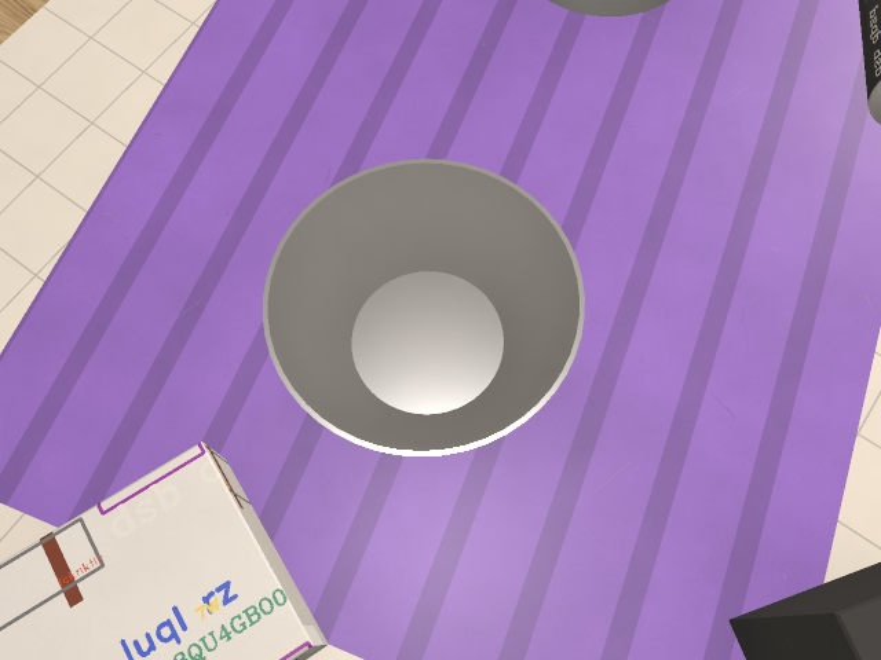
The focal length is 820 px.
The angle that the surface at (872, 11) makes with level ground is 86°.
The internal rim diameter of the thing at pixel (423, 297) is 10.4 cm.
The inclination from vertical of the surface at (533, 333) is 31°.
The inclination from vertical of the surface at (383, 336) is 90°.
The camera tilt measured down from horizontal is 69°.
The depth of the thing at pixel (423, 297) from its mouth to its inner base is 4.2 cm.
